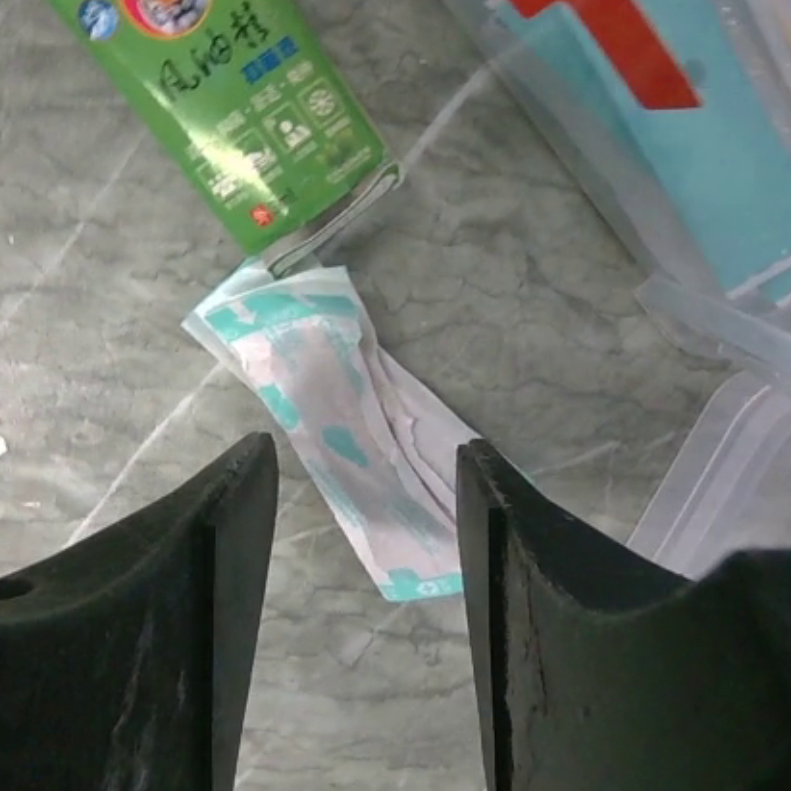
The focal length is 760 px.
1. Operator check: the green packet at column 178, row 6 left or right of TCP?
In this image, the green packet sits on the gripper's left.
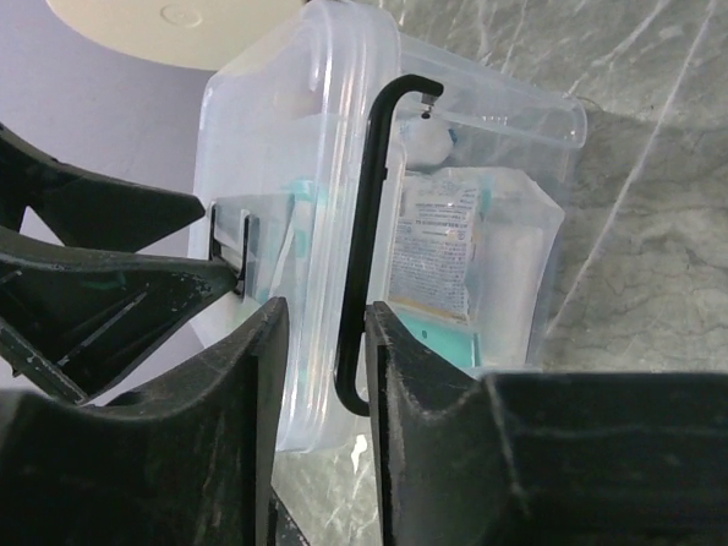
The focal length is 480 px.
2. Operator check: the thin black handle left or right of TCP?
In this image, the thin black handle sits on the gripper's right.
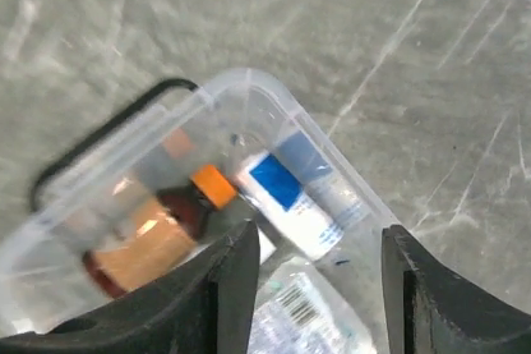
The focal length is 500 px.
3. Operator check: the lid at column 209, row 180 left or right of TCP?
In this image, the lid at column 209, row 180 sits on the gripper's left.
